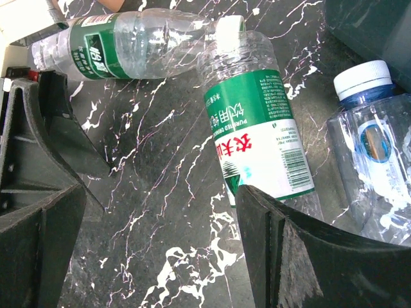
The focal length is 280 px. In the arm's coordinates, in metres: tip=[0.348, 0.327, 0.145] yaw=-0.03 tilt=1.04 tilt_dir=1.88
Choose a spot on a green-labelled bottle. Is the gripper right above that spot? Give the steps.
Green-labelled bottle: at (259, 135)
Going straight down, the gripper lands at: (230, 182)
Error right in the image ≈ 0.040 m
Error up in the image ≈ 0.034 m
Image right, in the arm's axes = (cos(yaw), sin(yaw)) = (cos(-0.03), sin(-0.03)) = (1.000, -0.030)
Image up, in the arm's axes = (-sin(yaw), cos(yaw)) = (0.030, 1.000)
Move = error right * image right + error up * image up = 0.040 * (1.000, -0.030) + 0.034 * (0.030, 1.000) = (0.041, 0.033) m
Target = tip + move = (0.348, 0.327) + (0.041, 0.033) = (0.389, 0.360) m
Length of the move = sqrt(0.041^2 + 0.033^2) = 0.053 m
Lined up (within 0.02 m)? 0.053 >= 0.02, so no
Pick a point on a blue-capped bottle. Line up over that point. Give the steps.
Blue-capped bottle: at (390, 160)
Going straight down, the gripper lands at: (230, 182)
Error right in the image ≈ 0.122 m
Error up in the image ≈ 0.017 m
Image right, in the arm's axes = (cos(yaw), sin(yaw)) = (cos(-0.03), sin(-0.03)) = (1.000, -0.030)
Image up, in the arm's axes = (-sin(yaw), cos(yaw)) = (0.030, 1.000)
Move = error right * image right + error up * image up = 0.122 * (1.000, -0.030) + 0.017 * (0.030, 1.000) = (0.123, 0.013) m
Target = tip + move = (0.348, 0.327) + (0.123, 0.013) = (0.471, 0.340) m
Length of the move = sqrt(0.123^2 + 0.013^2) = 0.124 m
Already lined up (within 0.02 m)? 0.124 >= 0.02, so no
